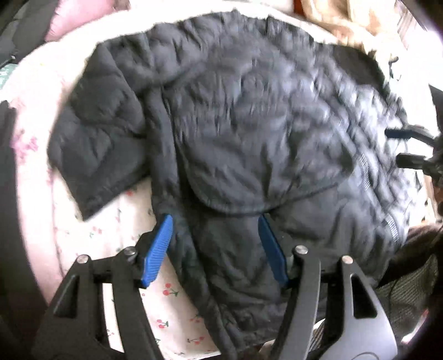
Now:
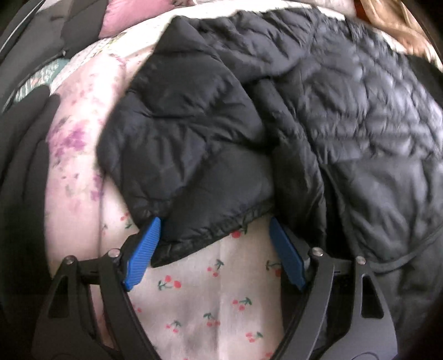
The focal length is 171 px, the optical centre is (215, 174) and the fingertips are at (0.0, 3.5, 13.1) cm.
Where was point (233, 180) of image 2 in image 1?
[122, 158]
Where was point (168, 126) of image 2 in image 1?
[89, 129]
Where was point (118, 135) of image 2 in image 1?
[60, 138]
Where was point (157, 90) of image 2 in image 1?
[83, 104]
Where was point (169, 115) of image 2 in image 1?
[90, 121]
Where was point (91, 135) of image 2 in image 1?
[43, 141]
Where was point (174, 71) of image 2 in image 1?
[94, 89]
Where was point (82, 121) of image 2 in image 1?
[36, 130]
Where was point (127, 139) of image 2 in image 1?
[66, 140]
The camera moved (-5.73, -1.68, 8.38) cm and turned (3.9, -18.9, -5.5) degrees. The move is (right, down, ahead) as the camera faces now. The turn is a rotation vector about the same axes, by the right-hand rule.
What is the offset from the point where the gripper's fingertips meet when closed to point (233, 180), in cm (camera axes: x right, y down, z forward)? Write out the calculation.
Match in image 1: (122, 158)
Lens distortion: too large to triangulate
Depth by eye ~ 11.3 cm
Right of the camera = (x - centre x) * depth / focal length = (233 - 215) * 11.3 / 171 = 1.2 cm
Down from the camera = (y - centre y) * depth / focal length = (180 - 174) * 11.3 / 171 = 0.4 cm
Offset = (right, down, depth) - fingertips = (1.2, 0.4, 11.3) - (0.0, 3.5, 13.1) = (1.2, -3.1, -1.8) cm
Between the fingers? no
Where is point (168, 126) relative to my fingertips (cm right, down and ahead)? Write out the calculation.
Match in image 1: (89, 129)
Lens distortion: too large to triangulate
Depth by eye ~ 13.7 cm
Right of the camera ~ -4.0 cm
Down from the camera ~ -4.1 cm
Offset = (right, down, depth) - fingertips = (-4.0, -4.1, 13.7) - (0.0, 3.5, 13.1) = (-4.0, -7.6, 0.6) cm
Between the fingers? no
